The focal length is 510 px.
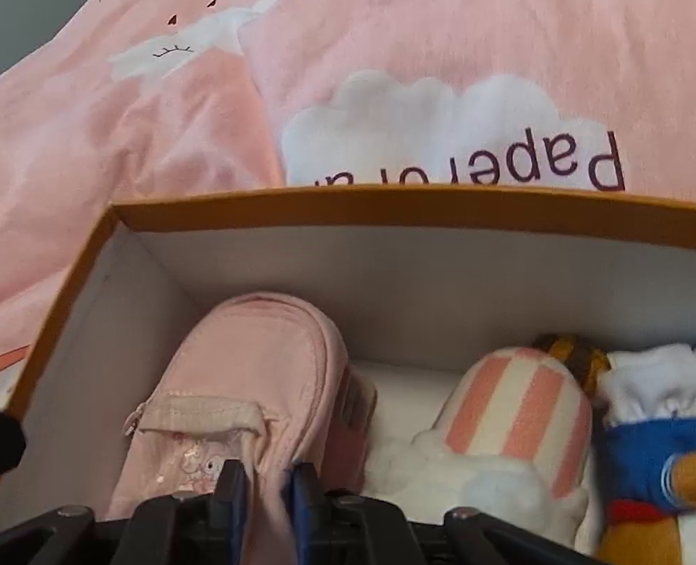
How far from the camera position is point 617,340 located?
0.15 meters

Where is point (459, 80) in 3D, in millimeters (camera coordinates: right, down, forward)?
(52, -92, 221)

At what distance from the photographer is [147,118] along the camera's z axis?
321 millimetres

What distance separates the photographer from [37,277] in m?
0.29

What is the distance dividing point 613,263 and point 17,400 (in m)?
0.18

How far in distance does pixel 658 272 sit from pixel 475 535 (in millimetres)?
91

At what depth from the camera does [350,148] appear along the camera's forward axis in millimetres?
247

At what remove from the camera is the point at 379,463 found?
155mm

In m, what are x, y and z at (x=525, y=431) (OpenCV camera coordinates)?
(0.053, 0.042, 0.143)

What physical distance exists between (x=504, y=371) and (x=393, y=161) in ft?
0.39

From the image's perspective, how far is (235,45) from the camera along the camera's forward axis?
341 mm

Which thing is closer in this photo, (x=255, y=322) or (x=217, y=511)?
(x=217, y=511)

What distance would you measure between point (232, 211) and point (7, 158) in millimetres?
288

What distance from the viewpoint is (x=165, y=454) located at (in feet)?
0.55

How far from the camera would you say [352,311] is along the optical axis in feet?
0.62

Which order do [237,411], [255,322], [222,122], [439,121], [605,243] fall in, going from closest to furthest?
[605,243] < [237,411] < [255,322] < [439,121] < [222,122]

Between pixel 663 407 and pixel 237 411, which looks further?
pixel 237 411

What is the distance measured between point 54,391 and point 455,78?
0.21 m

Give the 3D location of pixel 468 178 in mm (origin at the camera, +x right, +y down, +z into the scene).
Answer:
(53, -46, 223)

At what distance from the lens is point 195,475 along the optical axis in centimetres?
15.7

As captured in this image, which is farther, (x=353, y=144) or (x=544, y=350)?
(x=353, y=144)

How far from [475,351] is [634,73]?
13.9 centimetres

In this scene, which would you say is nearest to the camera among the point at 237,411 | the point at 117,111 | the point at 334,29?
the point at 237,411
